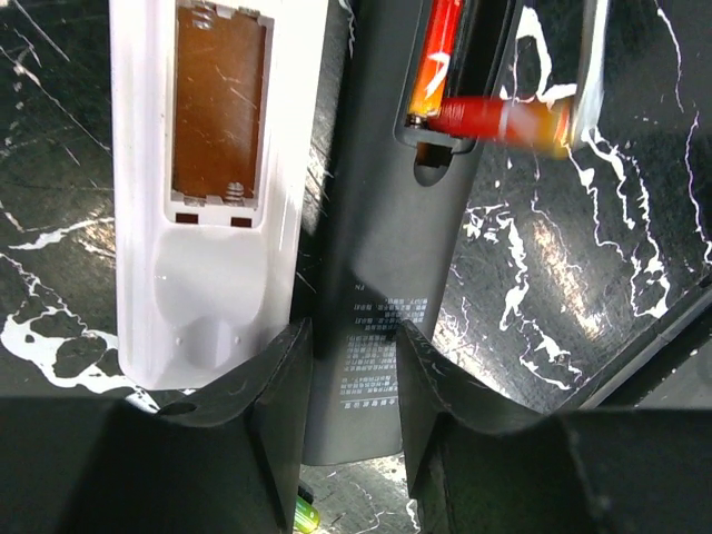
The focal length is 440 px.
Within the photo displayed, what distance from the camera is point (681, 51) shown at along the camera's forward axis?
0.168m

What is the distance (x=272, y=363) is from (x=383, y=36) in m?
0.087

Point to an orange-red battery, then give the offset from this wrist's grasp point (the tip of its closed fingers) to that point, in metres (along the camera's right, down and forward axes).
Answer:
(436, 57), offset (0.023, -0.076, -0.035)

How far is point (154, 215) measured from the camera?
10.9cm

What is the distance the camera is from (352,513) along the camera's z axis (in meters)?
0.200

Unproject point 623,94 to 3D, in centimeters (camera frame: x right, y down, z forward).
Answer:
(10.3, -6.8, 16.6)

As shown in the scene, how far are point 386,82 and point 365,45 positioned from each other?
0.037ft

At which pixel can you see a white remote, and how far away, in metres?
(210, 278), 0.121 metres

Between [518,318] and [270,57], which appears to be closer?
[270,57]

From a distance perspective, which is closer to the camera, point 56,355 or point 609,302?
point 56,355

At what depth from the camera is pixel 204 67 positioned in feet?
0.346

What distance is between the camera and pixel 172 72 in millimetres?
100

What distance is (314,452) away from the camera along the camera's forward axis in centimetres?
16.0

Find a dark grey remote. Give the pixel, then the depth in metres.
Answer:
(373,257), 0.136 metres

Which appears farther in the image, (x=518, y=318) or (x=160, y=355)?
(x=518, y=318)

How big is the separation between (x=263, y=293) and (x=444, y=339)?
0.279ft

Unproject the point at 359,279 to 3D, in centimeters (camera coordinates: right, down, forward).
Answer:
(0.1, 0.3, 13.7)

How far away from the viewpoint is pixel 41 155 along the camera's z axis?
4.41 inches

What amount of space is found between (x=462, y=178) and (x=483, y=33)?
40 millimetres

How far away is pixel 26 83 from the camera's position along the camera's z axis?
106 millimetres
